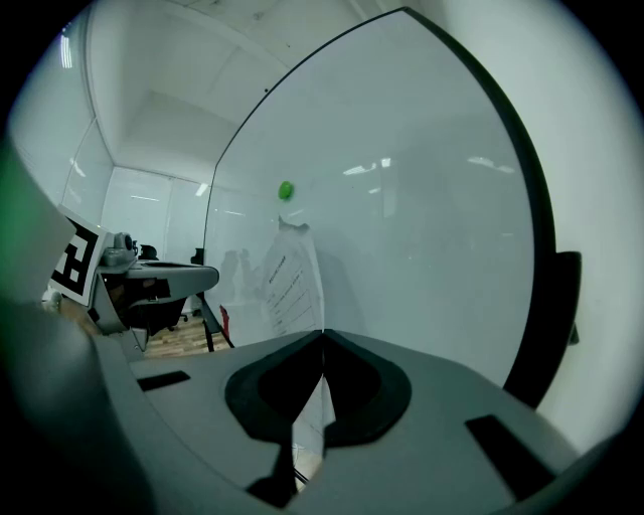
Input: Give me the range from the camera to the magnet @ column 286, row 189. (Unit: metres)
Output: 0.216 m
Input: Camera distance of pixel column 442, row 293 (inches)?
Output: 3.7 in
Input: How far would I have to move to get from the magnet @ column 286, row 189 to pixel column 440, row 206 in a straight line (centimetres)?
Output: 19.8 cm
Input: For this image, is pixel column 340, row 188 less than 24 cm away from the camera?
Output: Yes
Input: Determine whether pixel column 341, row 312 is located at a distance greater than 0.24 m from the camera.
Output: No
